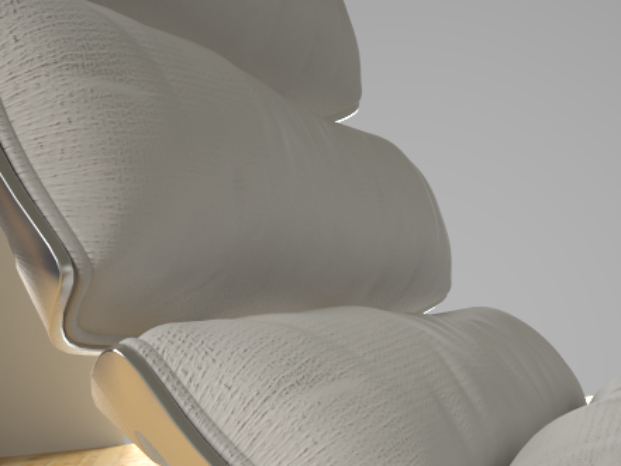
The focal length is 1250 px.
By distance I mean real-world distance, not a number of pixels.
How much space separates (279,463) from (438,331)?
0.19 m

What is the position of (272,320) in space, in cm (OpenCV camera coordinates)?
(-1, 3, 44)

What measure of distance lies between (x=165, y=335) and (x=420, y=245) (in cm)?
39

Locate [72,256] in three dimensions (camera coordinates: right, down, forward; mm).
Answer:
(-75, 8, 402)

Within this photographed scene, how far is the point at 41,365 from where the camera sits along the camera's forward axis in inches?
231

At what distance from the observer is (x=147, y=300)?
461mm

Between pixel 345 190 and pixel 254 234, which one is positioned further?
pixel 345 190

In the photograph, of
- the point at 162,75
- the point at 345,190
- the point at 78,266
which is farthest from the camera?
the point at 345,190

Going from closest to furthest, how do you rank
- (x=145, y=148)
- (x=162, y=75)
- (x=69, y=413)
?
(x=145, y=148)
(x=162, y=75)
(x=69, y=413)

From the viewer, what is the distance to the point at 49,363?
19.3ft

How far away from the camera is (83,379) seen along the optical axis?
19.3 feet

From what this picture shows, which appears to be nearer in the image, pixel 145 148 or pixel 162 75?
pixel 145 148

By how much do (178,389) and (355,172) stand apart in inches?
11.9

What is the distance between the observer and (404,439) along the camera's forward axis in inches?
15.8

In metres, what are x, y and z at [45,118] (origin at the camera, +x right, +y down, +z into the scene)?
(-0.09, -0.04, 0.42)

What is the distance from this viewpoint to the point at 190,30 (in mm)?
677

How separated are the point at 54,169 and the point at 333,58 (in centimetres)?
46

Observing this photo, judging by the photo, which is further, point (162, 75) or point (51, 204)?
point (162, 75)

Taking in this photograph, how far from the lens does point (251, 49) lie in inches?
29.4

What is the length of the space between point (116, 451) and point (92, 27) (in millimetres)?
5197

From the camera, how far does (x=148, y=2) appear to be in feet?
2.04

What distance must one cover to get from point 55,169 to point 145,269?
0.15 feet

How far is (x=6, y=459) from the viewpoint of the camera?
18.4ft
